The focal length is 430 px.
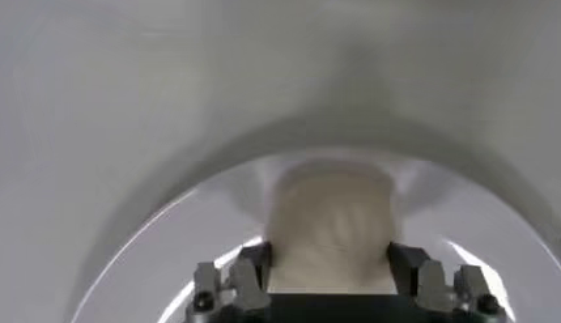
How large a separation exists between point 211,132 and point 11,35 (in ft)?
0.42

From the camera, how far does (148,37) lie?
10.12 inches

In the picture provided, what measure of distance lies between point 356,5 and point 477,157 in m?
0.12

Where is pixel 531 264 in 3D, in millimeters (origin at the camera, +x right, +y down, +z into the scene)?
(154, 63, 252)

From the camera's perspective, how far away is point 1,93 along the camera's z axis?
25.8 cm

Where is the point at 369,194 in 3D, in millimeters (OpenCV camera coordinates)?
(50, 18, 235)

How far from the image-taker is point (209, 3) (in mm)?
256

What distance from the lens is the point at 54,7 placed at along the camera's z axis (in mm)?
257

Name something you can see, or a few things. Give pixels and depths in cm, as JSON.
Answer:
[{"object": "plate", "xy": [502, 263], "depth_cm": 24.9}]

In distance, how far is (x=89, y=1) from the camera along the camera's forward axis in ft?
0.84

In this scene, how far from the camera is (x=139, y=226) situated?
259mm

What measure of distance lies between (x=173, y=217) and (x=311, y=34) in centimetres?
13.4

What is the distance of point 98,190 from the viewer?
259 mm

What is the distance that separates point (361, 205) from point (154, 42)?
15.6 centimetres

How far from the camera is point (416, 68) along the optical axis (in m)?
0.26
